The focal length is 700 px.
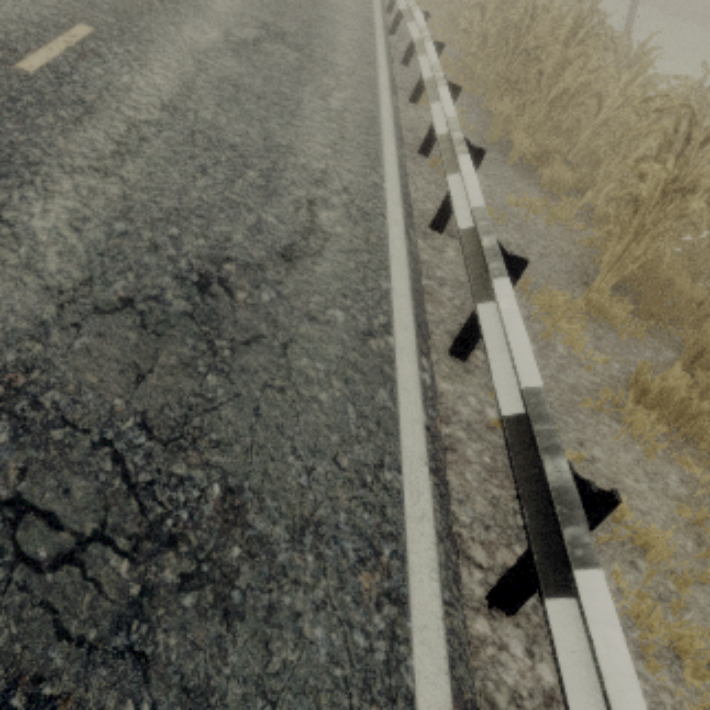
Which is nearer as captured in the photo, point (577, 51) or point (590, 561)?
point (590, 561)

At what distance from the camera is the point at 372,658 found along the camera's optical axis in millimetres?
3085

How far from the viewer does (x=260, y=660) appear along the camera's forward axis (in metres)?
2.82

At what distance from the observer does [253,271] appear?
15.7 feet

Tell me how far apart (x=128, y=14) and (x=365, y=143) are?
3.39 meters

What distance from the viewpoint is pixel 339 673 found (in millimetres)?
2957

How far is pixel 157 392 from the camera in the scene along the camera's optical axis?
356 centimetres

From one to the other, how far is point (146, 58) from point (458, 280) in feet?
13.2

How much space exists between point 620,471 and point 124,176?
4.01m

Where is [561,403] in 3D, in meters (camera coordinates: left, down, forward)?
(-1.44, 0.31, 5.52)

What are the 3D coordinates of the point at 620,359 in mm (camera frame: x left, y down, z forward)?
(-2159, -10, 6428)

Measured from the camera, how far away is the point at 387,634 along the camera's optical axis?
321cm

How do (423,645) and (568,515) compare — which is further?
(423,645)

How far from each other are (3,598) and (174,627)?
647 mm

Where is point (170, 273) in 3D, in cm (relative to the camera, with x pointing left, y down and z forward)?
(119, -53, 435)

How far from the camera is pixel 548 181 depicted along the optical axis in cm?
919

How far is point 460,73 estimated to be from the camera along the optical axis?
12400 mm

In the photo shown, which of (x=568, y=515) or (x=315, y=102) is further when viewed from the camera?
(x=315, y=102)

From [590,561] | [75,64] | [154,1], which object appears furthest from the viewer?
[154,1]

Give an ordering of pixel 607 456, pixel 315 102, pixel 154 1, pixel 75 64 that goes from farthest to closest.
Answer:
pixel 154 1 > pixel 315 102 > pixel 75 64 > pixel 607 456

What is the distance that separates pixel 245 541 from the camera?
3166 mm

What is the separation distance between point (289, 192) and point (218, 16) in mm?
4848

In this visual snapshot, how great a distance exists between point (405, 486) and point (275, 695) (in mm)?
1424
